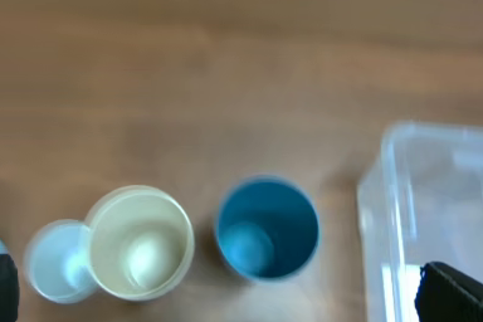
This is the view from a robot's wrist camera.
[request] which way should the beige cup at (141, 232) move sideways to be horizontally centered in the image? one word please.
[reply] Right.
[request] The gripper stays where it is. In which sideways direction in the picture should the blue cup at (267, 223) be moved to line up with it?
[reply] Left.
